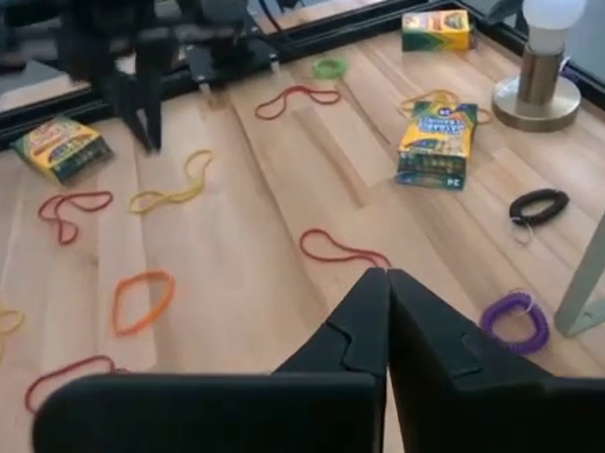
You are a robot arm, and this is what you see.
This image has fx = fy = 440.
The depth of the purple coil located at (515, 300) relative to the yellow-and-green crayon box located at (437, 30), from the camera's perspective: closer.
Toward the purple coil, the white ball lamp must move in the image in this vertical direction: down.
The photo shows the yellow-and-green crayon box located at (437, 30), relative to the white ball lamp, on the left.
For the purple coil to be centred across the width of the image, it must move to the left.
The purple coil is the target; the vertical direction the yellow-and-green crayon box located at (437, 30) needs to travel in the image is down.
